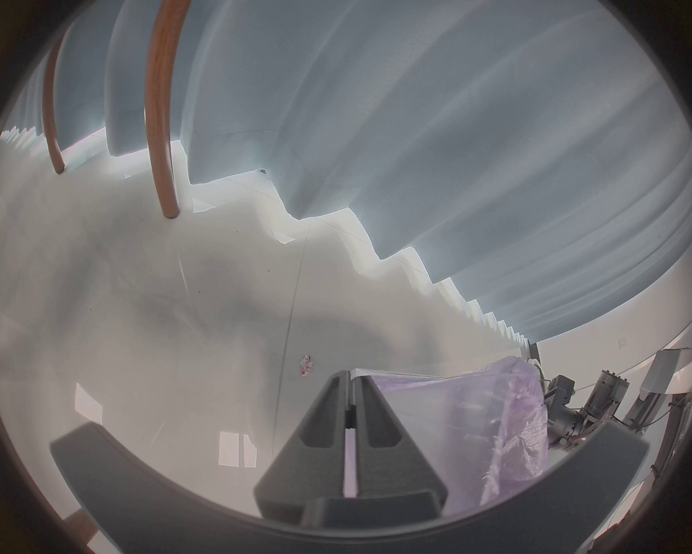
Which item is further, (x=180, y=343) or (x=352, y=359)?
(x=352, y=359)

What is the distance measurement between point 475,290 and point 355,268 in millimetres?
448

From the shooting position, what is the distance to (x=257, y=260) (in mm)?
278

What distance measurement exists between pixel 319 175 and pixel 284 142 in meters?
0.099

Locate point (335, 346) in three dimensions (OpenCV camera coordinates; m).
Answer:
(-0.018, 0.110, 0.293)

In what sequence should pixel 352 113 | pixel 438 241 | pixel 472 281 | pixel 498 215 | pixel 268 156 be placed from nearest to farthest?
pixel 352 113
pixel 268 156
pixel 498 215
pixel 438 241
pixel 472 281

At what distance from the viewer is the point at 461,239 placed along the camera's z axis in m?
0.414

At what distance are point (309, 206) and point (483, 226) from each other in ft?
1.272

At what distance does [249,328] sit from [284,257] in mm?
131

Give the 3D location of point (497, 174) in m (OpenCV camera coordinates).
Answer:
(0.217, -0.149, 0.201)

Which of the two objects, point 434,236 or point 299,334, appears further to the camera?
point 434,236

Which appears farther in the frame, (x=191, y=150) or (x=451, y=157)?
(x=451, y=157)

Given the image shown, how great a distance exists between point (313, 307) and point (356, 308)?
8.9cm

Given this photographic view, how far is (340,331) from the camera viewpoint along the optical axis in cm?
30.9

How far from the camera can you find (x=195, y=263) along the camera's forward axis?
0.722ft

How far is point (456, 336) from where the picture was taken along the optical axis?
52.9 centimetres

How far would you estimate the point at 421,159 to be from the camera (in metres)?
0.273

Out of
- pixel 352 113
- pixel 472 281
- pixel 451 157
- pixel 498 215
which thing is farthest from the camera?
pixel 472 281

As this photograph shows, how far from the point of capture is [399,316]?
1.353ft

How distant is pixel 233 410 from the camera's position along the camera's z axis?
176mm

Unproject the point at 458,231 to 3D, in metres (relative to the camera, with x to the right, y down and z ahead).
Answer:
(0.275, -0.115, 0.411)

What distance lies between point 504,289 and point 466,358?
284 mm

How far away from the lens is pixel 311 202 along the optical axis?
0.277m
